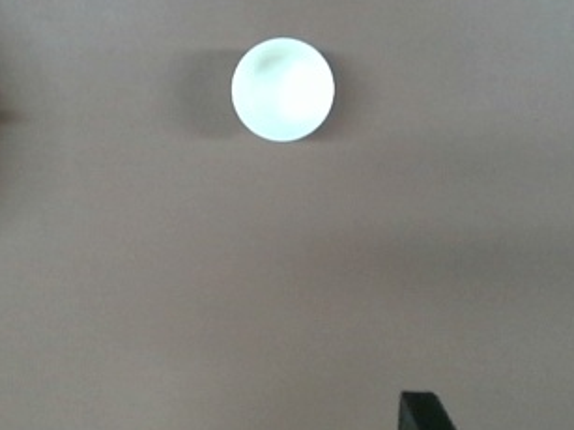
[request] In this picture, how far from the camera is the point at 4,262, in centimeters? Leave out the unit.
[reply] 64.6
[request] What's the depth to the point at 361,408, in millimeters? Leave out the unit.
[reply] 695
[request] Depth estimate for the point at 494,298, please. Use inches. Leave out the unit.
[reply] 26.7
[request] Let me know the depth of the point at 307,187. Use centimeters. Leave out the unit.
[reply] 64.6
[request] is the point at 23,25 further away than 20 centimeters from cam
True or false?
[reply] true
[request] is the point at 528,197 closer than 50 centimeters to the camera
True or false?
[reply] false
